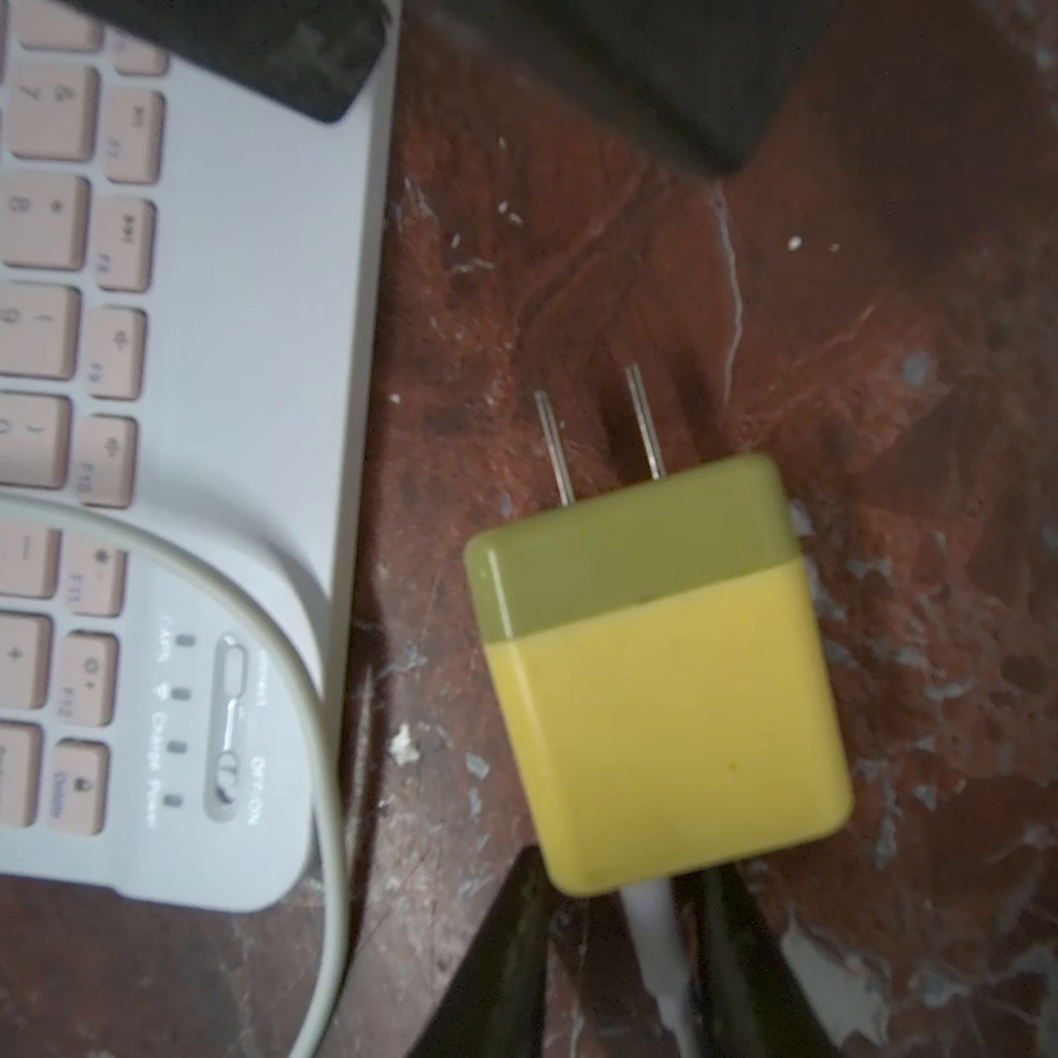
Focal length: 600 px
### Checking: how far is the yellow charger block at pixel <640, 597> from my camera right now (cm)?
7.1 centimeters

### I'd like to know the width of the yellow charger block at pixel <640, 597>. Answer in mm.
39 millimeters

